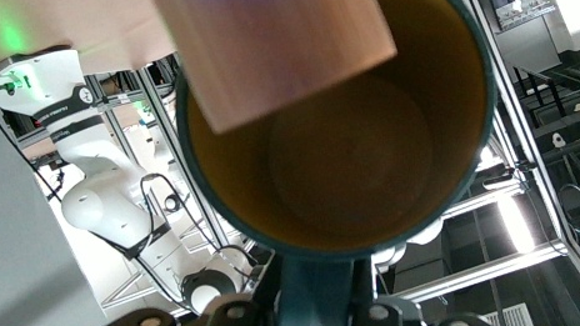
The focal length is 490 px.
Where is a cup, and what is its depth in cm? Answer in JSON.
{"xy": [340, 175], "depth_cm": 18.1}
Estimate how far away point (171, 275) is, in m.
1.110
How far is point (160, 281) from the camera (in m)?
1.110
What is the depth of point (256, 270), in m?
1.228
